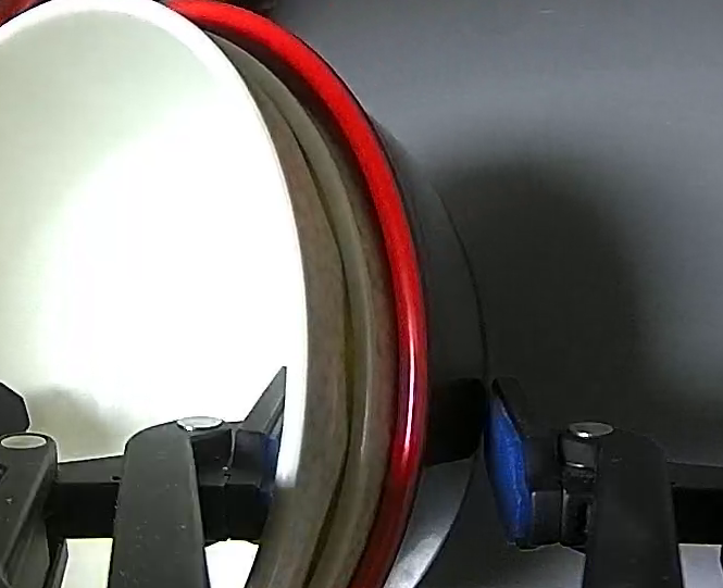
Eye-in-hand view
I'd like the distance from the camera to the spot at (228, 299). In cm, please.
18.3cm
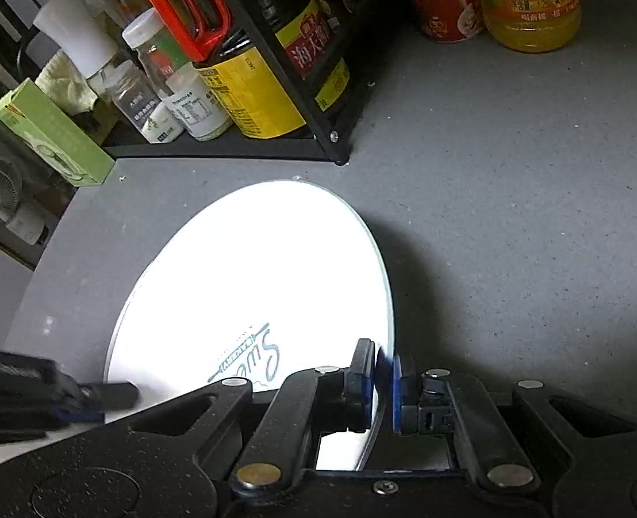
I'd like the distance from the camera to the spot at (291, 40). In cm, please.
24.0cm
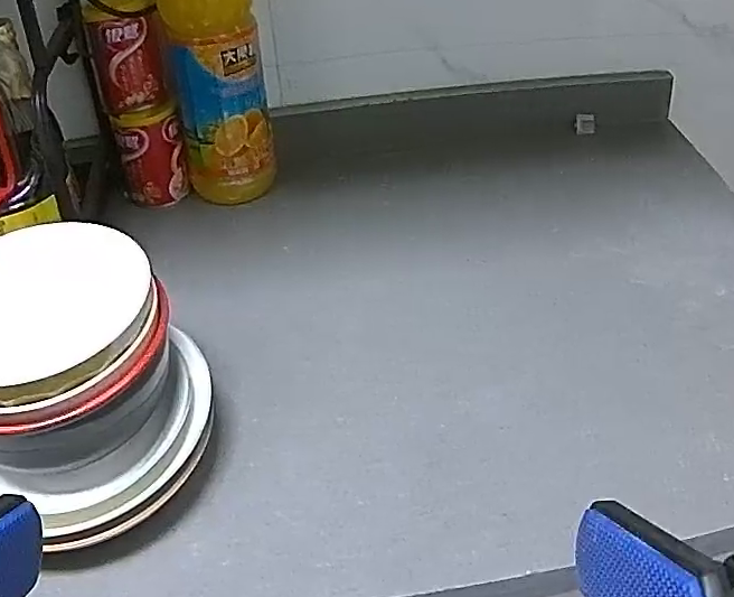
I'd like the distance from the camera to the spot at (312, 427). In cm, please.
52.6cm
